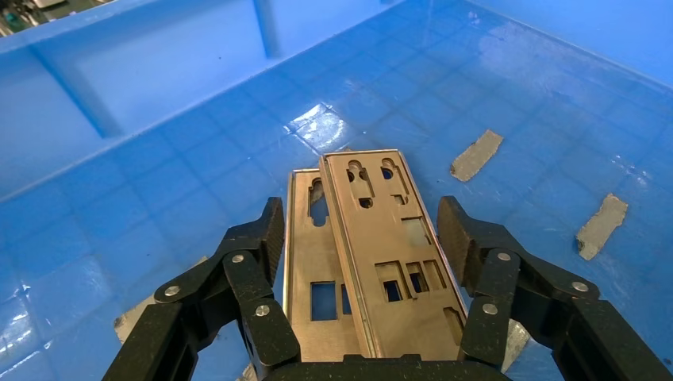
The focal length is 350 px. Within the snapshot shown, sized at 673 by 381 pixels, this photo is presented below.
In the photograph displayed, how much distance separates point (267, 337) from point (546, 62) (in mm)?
287

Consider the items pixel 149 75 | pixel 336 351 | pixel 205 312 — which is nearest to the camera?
pixel 205 312

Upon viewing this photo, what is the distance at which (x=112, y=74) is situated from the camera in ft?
0.634

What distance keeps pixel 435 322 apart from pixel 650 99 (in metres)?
0.232

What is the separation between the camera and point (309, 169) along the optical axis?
0.656 ft

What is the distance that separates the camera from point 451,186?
7.77 inches

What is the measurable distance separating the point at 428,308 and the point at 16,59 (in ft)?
0.728

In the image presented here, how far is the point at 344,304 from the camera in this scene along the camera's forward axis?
162 millimetres

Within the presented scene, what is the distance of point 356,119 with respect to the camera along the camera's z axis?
23.0 centimetres

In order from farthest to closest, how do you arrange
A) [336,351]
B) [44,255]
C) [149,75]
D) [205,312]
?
[149,75] > [44,255] > [336,351] > [205,312]

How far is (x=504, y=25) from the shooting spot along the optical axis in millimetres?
293

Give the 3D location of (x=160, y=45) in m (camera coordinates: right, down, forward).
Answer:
(-0.104, -0.088, 0.201)

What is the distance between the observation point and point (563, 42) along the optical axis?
276 mm

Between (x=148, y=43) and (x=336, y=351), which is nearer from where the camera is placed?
(x=336, y=351)

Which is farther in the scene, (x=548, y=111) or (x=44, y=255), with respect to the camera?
(x=548, y=111)

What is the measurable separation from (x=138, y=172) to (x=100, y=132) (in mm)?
35

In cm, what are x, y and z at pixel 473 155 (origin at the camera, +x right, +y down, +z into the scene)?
(8.3, -2.4, 21.1)

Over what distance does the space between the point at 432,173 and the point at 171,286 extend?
0.151 m

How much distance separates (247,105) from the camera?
23.8 centimetres

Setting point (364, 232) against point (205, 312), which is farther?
point (364, 232)

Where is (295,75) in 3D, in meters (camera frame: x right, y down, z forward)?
(-0.031, -0.089, 0.257)

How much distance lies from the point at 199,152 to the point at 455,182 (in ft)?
0.511

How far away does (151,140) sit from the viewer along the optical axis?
219mm
